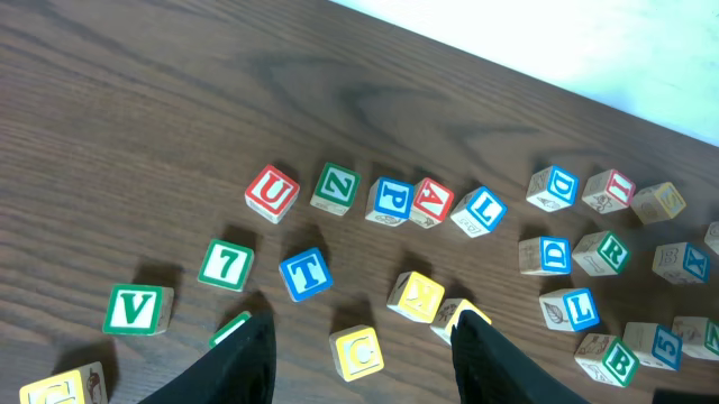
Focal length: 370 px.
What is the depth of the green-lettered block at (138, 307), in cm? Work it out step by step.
True span ≈ 3.0 cm
Opposite edges: (136, 333), (140, 285)
Apparent span = √((140 − 136)² + (333 − 285)²) = 48 px
Distance = focal length × true span / apparent span = 370 × 3.0 / 48 = 23.1 cm
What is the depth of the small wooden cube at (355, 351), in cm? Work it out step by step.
True span ≈ 3.4 cm
Opposite edges: (349, 328), (363, 376)
Apparent span = √((363 − 349)² + (376 − 328)²) = 50 px
Distance = focal length × true span / apparent span = 370 × 3.4 / 50 = 25.2 cm
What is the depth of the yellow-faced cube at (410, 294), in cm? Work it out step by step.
True span ≈ 3.6 cm
Opposite edges: (395, 287), (437, 307)
Apparent span = √((437 − 395)² + (307 − 287)²) = 47 px
Distance = focal length × true span / apparent span = 370 × 3.6 / 47 = 28.3 cm
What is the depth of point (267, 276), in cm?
28.4
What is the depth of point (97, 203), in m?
0.27
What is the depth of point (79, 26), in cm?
29.9
